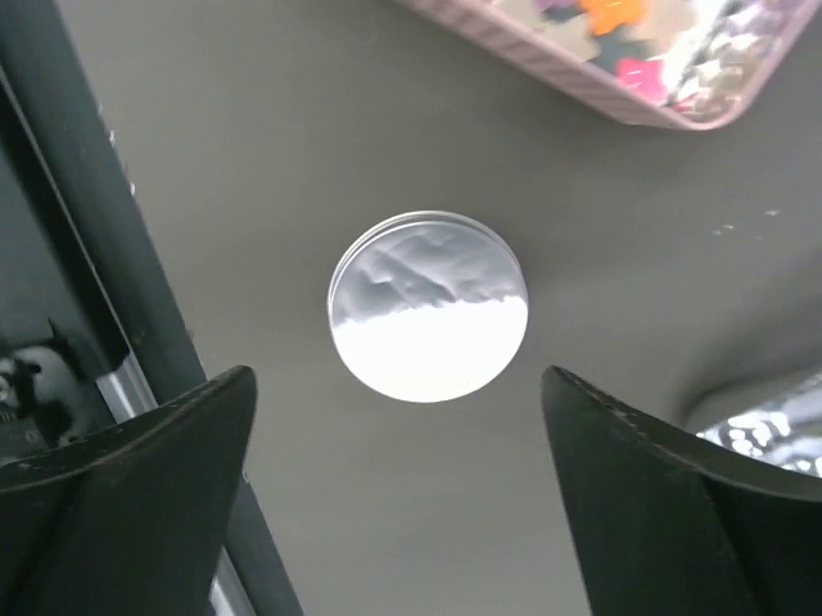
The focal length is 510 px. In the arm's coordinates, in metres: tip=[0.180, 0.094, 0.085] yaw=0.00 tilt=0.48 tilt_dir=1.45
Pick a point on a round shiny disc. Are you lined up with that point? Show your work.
Round shiny disc: pixel (429, 295)
Spot straight below the gripper: (389, 296)
Error right in the image ~ 0.017 m
Error up in the image ~ 0.000 m
Image right, in the arm's axes = (cos(yaw), sin(yaw)) = (cos(0.00), sin(0.00)) = (1.000, 0.000)
Image up, in the arm's axes = (-sin(yaw), cos(yaw)) = (0.000, 1.000)
Move = error right * image right + error up * image up = 0.017 * (1.000, 0.000) + 0.000 * (0.000, 1.000) = (0.017, 0.000) m
Target = tip + move = (0.180, 0.094) + (0.017, 0.000) = (0.197, 0.094) m
Distance to move = sqrt(0.017**2 + 0.000**2) = 0.017 m
Lined up (within 0.02 m)? 0.017 < 0.02, so yes
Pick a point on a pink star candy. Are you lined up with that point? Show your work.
Pink star candy: pixel (640, 76)
Spot straight below the gripper: (389, 296)
Error right in the image ~ 0.091 m
Error up in the image ~ 0.086 m
Image right, in the arm's axes = (cos(yaw), sin(yaw)) = (cos(0.00), sin(0.00)) = (1.000, 0.000)
Image up, in the arm's axes = (-sin(yaw), cos(yaw)) = (0.000, 1.000)
Move = error right * image right + error up * image up = 0.091 * (1.000, 0.000) + 0.086 * (0.000, 1.000) = (0.091, 0.086) m
Target = tip + move = (0.180, 0.094) + (0.091, 0.086) = (0.271, 0.180) m
Distance to move = sqrt(0.091**2 + 0.086**2) = 0.125 m
Lined up (within 0.02 m)? 0.125 >= 0.02, so no
